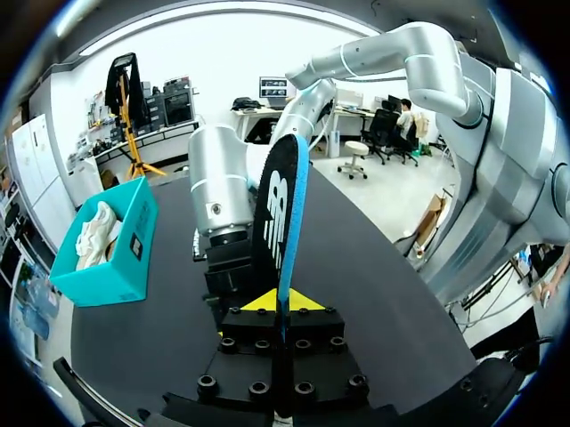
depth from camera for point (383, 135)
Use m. 2.67 m, roughly.
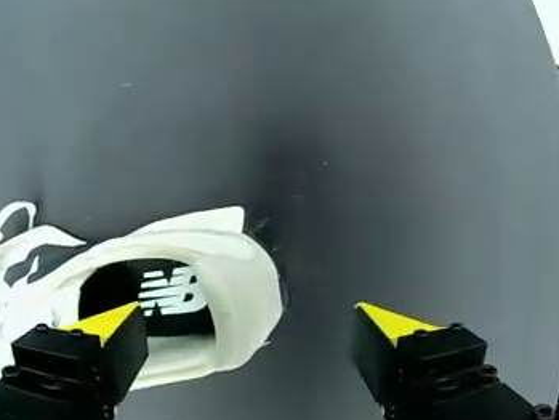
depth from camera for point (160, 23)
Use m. 0.23 m, roughly.
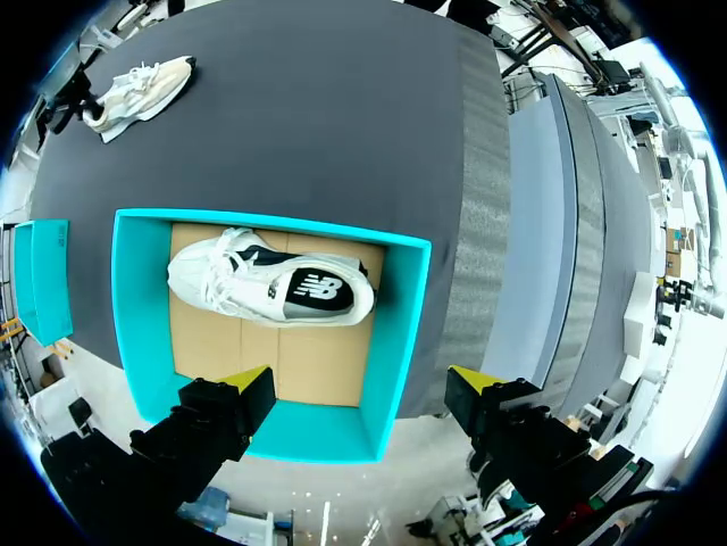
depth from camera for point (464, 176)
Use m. 0.37 m, roughly.
